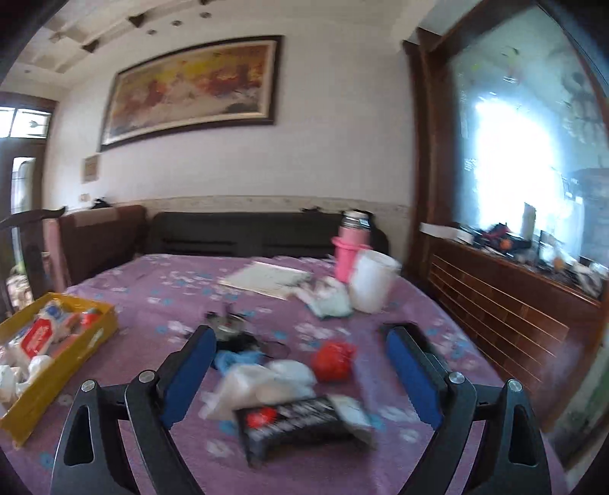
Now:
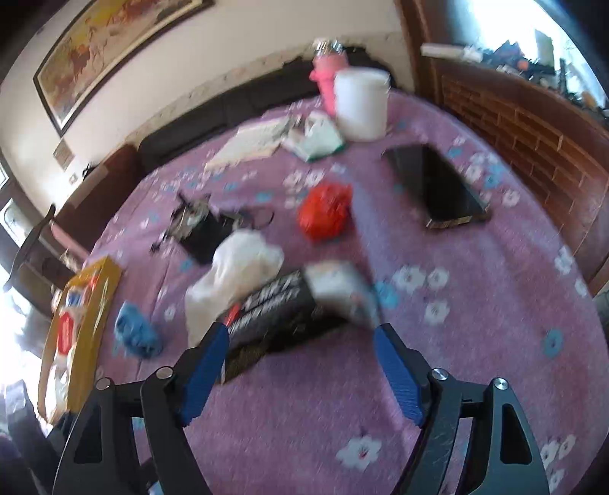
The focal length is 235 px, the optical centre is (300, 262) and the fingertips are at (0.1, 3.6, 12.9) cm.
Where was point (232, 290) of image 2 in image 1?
[260, 398]
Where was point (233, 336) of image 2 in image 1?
[277, 436]
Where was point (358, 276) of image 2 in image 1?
[362, 410]
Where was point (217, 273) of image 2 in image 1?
[246, 379]
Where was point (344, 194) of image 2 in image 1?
[352, 352]
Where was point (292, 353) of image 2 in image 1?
[303, 454]
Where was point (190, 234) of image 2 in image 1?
[226, 341]
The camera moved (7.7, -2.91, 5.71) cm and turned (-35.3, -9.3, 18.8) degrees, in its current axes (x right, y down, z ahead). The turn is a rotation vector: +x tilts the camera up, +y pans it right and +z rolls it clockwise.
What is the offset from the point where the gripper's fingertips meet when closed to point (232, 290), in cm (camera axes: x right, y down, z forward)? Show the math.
Same point in image 1: (260, 398)
Lens distortion: noticeable, but triangulation still works here
With the camera's turn undone = (260, 398) rotated by (35.3, 9.3, -18.8) degrees = (319, 241)
Shift in x = 319 − 232 = 87 px
Pixels from centre = 319 − 300 = 19 px
Depth = (focal length × move right − pixels from centre × move ahead) ÷ shift = (235 × 7.7 − 19 × 5.71) ÷ 87 = (1809.5 − 108.49) ÷ 87 = 1701.01 ÷ 87 = 19.6 cm
Right of the camera ≈ -5.9 cm
Down from the camera ≈ 2.4 cm
Offset = (right, down, depth) − fingertips = (-5.9, 2.4, 19.6) − (0.1, 3.6, 12.9) = (-6.0, -1.2, 6.7) cm
Between the fingers? no
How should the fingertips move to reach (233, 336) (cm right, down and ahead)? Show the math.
Same point in image 1: (277, 436)
Lens distortion: noticeable, but triangulation still works here
With the camera's turn undone = (277, 436) rotated by (35.3, 9.3, -18.8) degrees = (342, 262)
Shift in x = 342 − 233 = 109 px
Pixels from centre = 342 − 300 = 42 px
Depth = (focal length × move right − pixels from centre × move ahead) ÷ shift = (235 × 7.7 − 42 × 5.71) ÷ 109 = (1809.5 − 239.82) ÷ 109 = 1569.68 ÷ 109 = 14.4 cm
Right of the camera ≈ -4.4 cm
Down from the camera ≈ 4.9 cm
Offset = (right, down, depth) − fingertips = (-4.4, 4.9, 14.4) − (0.1, 3.6, 12.9) = (-4.5, 1.3, 1.5) cm
Between the fingers? maybe
